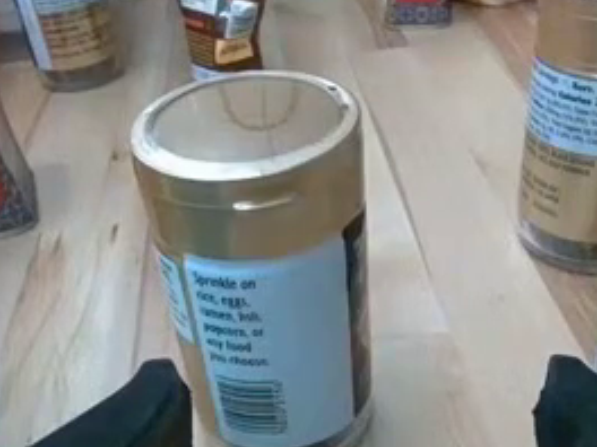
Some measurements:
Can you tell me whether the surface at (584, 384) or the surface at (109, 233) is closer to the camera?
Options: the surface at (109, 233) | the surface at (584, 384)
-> the surface at (584, 384)
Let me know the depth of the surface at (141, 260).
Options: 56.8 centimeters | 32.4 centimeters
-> 32.4 centimeters
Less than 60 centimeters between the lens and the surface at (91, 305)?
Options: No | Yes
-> Yes
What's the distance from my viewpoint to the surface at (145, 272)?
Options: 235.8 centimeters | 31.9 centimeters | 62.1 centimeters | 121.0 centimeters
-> 31.9 centimeters
